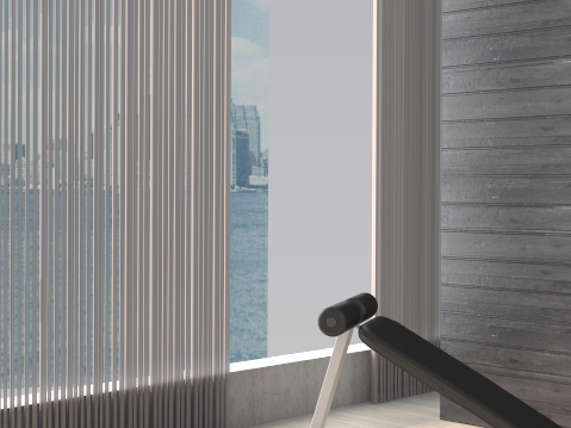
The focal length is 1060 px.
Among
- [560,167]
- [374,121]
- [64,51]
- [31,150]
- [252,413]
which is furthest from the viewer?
[31,150]

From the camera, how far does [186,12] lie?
4.50m

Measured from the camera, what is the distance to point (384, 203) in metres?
5.30

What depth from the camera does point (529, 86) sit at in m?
4.50

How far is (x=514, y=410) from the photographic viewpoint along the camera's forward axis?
293cm

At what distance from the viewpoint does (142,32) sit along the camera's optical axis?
430 cm

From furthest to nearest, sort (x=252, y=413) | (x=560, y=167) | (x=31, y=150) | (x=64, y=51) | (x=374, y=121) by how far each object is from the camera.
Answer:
(x=31, y=150)
(x=374, y=121)
(x=252, y=413)
(x=560, y=167)
(x=64, y=51)

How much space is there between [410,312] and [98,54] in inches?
86.1

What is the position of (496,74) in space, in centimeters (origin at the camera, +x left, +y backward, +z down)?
(-94, -464, -62)

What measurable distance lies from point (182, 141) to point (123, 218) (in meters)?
0.43

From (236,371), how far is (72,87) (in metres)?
1.47

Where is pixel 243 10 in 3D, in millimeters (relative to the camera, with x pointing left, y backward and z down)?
(1312, -34231, -6542)

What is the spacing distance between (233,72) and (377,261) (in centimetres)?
2940

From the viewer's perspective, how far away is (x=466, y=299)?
4.78 metres

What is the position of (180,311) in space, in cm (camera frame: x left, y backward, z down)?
(43, -449, 41)

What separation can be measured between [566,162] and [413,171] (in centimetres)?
119

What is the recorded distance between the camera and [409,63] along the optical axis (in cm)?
540

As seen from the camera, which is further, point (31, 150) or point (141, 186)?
point (31, 150)

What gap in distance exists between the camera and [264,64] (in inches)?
1355

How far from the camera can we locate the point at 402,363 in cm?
287

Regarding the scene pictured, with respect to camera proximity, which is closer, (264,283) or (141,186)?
(141,186)

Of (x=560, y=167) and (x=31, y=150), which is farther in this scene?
(x=31, y=150)

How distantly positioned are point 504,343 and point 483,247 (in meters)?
0.44
